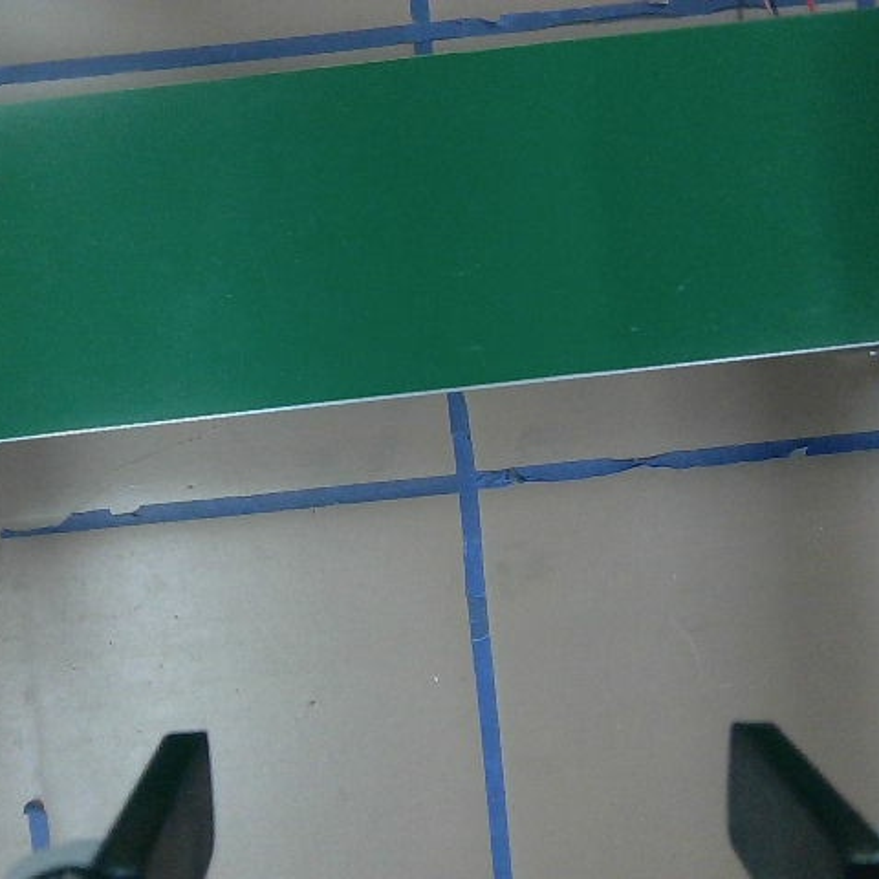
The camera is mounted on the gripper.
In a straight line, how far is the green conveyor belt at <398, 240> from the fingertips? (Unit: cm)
Estimated at 26.7 centimetres.

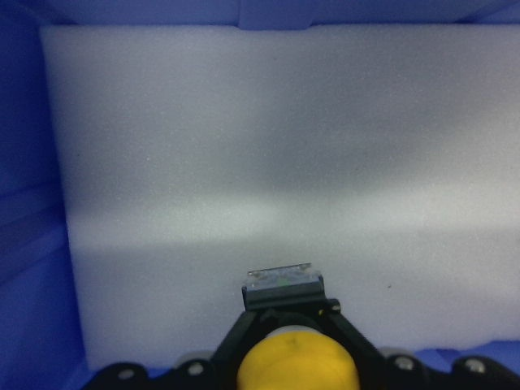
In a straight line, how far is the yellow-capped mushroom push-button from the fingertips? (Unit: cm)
Estimated at 4.7 centimetres.

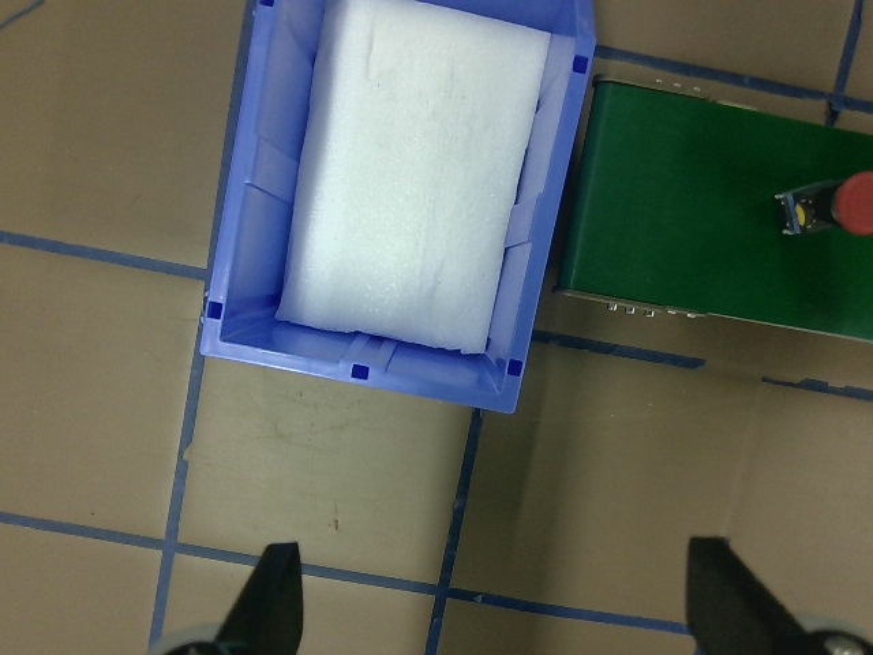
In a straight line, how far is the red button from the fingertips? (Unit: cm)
Estimated at 36.8 centimetres.

